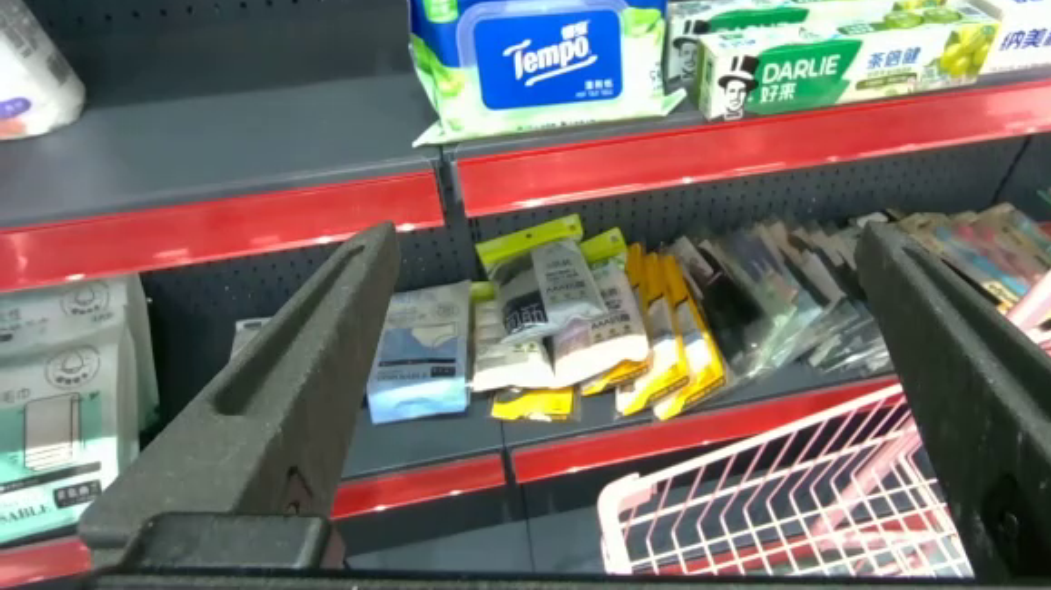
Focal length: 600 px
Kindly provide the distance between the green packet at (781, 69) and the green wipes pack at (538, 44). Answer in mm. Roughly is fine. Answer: approximately 168 millimetres
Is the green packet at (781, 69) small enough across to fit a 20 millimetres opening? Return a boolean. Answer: false
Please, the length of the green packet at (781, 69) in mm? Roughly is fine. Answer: approximately 225 millimetres
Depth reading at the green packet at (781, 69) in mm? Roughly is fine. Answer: approximately 412 millimetres
